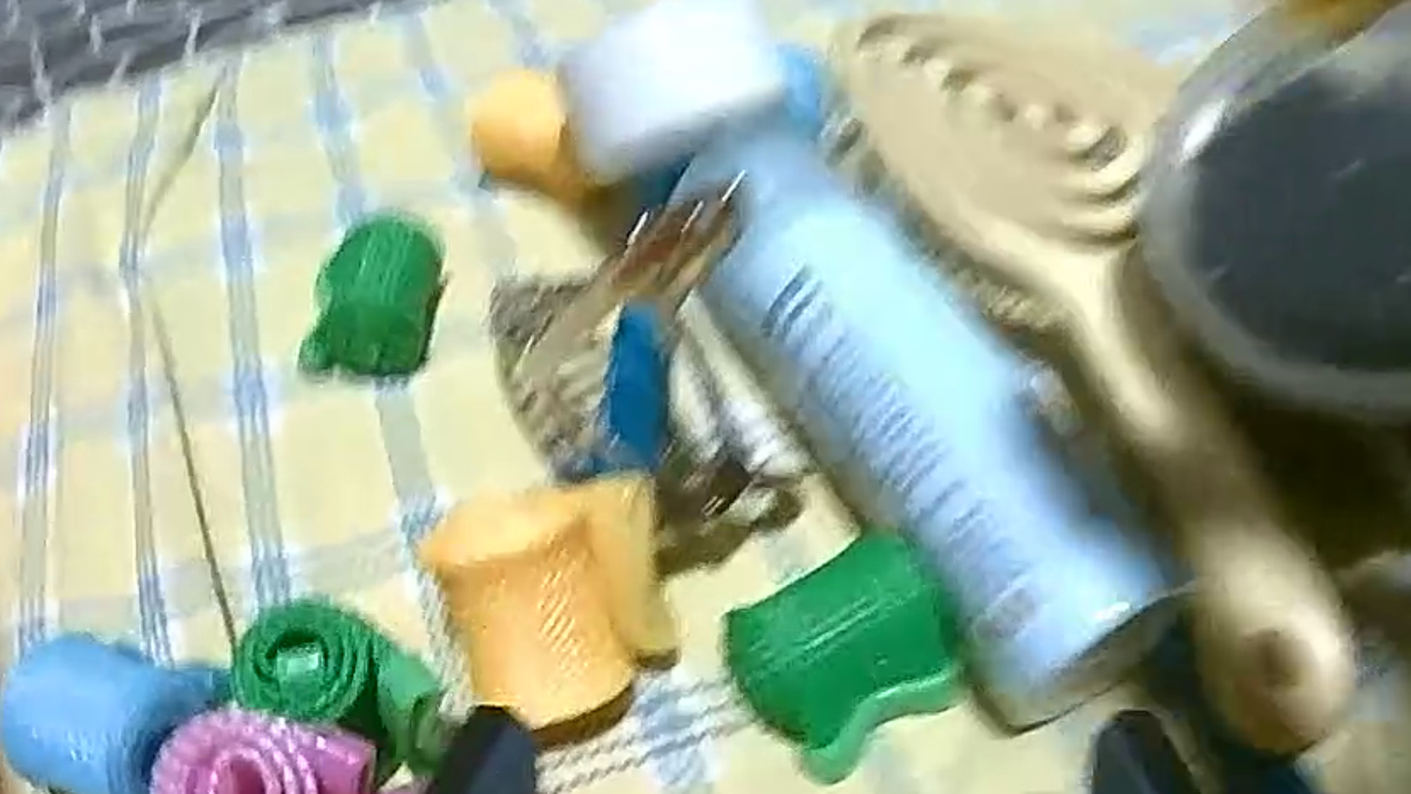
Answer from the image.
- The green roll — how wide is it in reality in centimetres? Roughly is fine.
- Around 3 cm
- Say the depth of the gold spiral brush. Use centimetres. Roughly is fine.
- Around 20 cm
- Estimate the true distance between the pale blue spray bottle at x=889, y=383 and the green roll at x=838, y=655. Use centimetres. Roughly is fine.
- Around 4 cm
